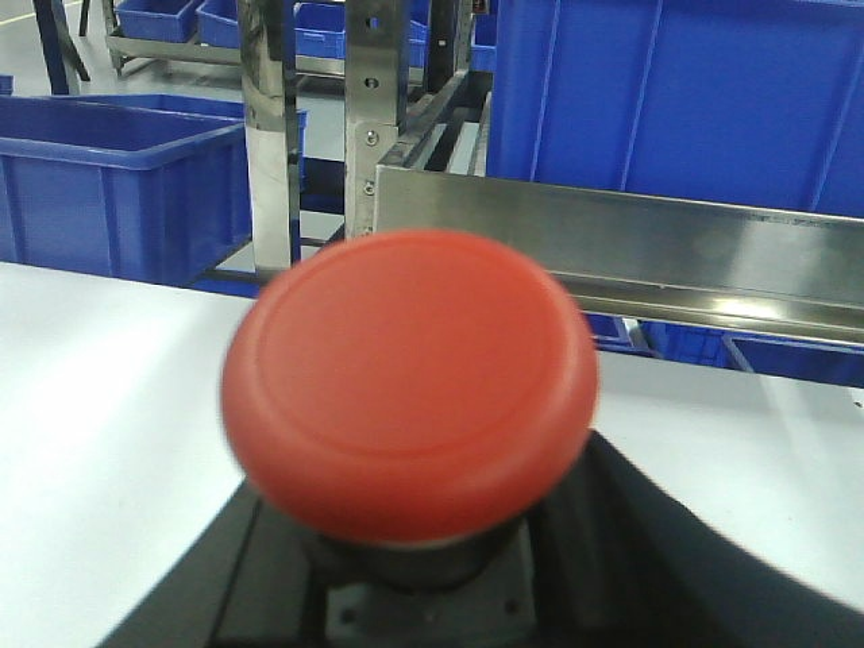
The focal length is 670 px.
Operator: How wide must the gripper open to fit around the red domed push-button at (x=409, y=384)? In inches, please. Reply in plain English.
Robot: The real-world width of the red domed push-button at (x=409, y=384) is close to 1.6 in.
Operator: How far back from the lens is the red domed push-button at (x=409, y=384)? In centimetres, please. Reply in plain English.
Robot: Seen from the camera, the red domed push-button at (x=409, y=384) lies at a depth of 7.3 cm.
